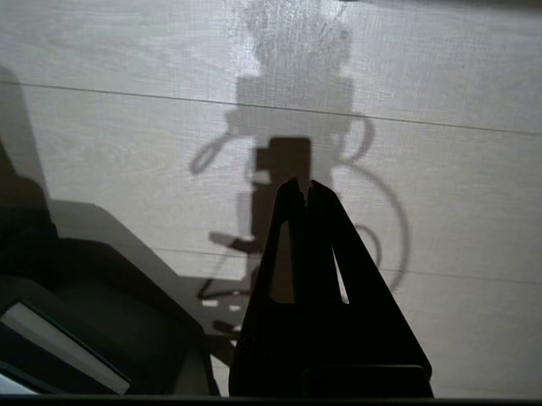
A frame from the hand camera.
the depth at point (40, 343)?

276 millimeters

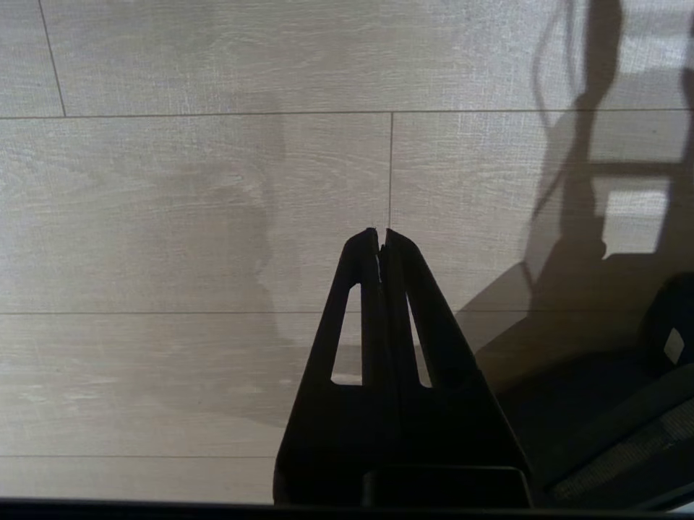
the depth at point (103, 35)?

384 millimeters

